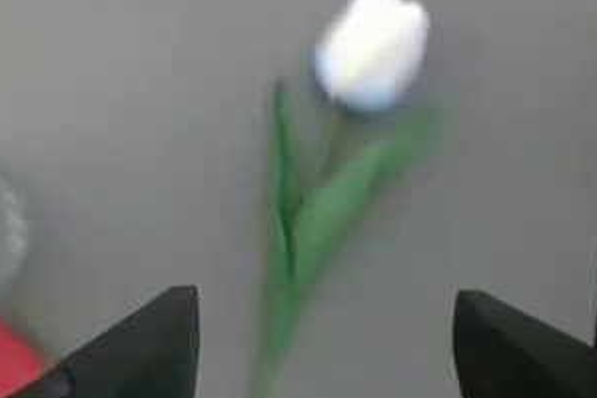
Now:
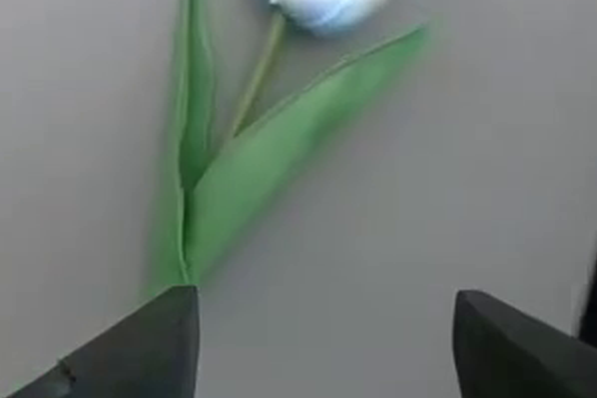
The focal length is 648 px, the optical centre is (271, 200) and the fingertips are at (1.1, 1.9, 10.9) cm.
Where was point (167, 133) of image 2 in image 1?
[269, 194]
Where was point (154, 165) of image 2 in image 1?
[265, 217]
